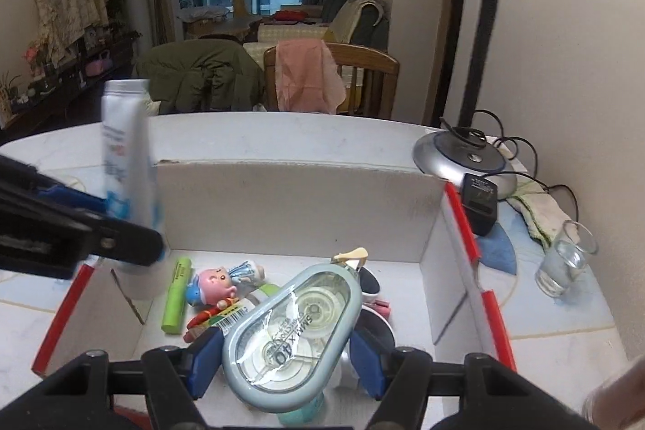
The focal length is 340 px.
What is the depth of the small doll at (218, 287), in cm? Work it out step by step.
True span ≈ 7.5 cm
Opposite edges: (185, 295), (264, 278)
Apparent span = sqrt((264 - 185)^2 + (295 - 278)^2) = 81 px
Distance = focal length * true span / apparent span = 340 * 7.5 / 81 = 31.5 cm
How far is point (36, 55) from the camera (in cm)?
216.8
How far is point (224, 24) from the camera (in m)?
3.146
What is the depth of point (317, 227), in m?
0.332
